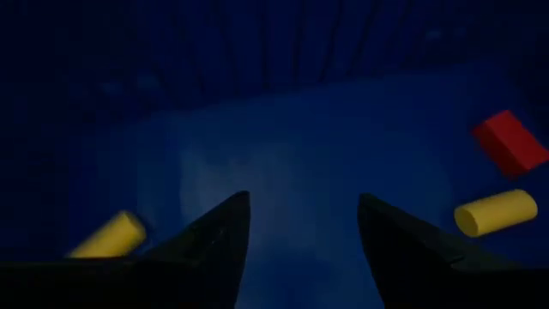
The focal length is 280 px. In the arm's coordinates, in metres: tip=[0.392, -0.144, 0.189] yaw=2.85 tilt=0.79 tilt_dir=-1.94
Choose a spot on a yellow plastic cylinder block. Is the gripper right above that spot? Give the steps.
Yellow plastic cylinder block: pixel (496, 211)
Where the gripper would land: (274, 247)
Offset right in the picture ~ 0.198 m
Offset up in the picture ~ 0.029 m
Picture right, in the arm's axes = (cos(yaw), sin(yaw)) = (cos(2.85), sin(2.85)) = (-0.958, 0.287)
Picture up, in the arm's axes = (-sin(yaw), cos(yaw)) = (-0.287, -0.958)
Move = offset right * picture right + offset up * picture up = 0.198 * (-0.958, 0.287) + 0.029 * (-0.287, -0.958) = (-0.198, 0.029) m
Target = tip + move = (0.392, -0.144) + (-0.198, 0.029) = (0.194, -0.115) m
Distance to move = sqrt((-0.198)**2 + 0.029**2) = 0.200 m
Lined up (within 0.02 m)? 0.200 >= 0.02, so no
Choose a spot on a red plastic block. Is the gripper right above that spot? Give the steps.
Red plastic block: pixel (510, 142)
Where the gripper would land: (274, 247)
Offset right in the picture ~ 0.230 m
Offset up in the picture ~ 0.097 m
Picture right, in the arm's axes = (cos(yaw), sin(yaw)) = (cos(2.85), sin(2.85)) = (-0.958, 0.287)
Picture up, in the arm's axes = (-sin(yaw), cos(yaw)) = (-0.287, -0.958)
Move = offset right * picture right + offset up * picture up = 0.230 * (-0.958, 0.287) + 0.097 * (-0.287, -0.958) = (-0.248, -0.027) m
Target = tip + move = (0.392, -0.144) + (-0.248, -0.027) = (0.144, -0.171) m
Distance to move = sqrt((-0.248)**2 + (-0.027)**2) = 0.249 m
Lined up (within 0.02 m)? 0.249 >= 0.02, so no
